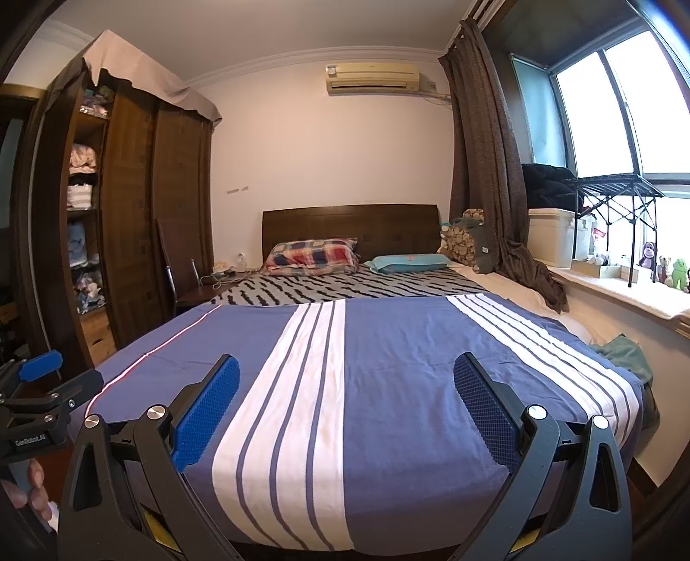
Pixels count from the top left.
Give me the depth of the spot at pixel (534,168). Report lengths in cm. 118.5cm
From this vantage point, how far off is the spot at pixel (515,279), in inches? 50.3in
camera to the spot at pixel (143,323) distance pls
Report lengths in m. 1.388m
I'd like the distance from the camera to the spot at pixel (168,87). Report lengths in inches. 48.3in
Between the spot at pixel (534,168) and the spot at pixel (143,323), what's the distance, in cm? 267.7cm
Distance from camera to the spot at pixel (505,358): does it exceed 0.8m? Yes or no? no
